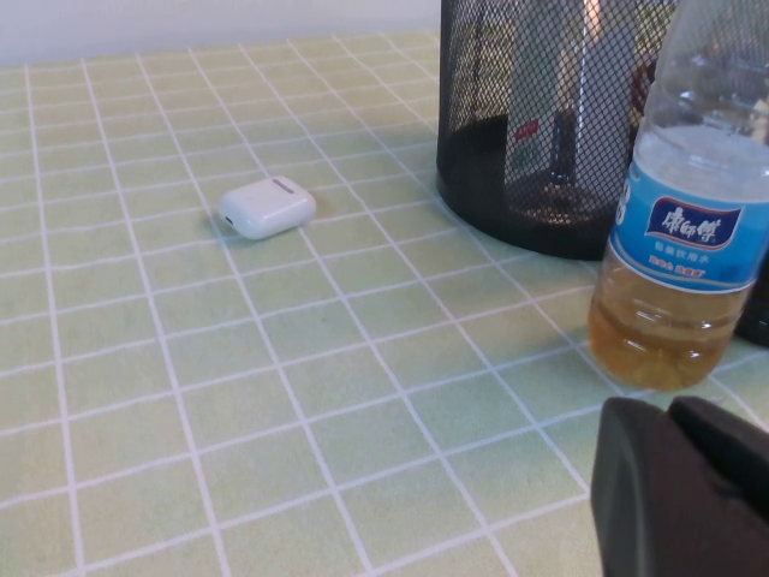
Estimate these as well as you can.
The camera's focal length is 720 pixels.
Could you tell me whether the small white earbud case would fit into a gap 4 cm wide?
no
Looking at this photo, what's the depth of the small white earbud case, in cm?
43.6 cm
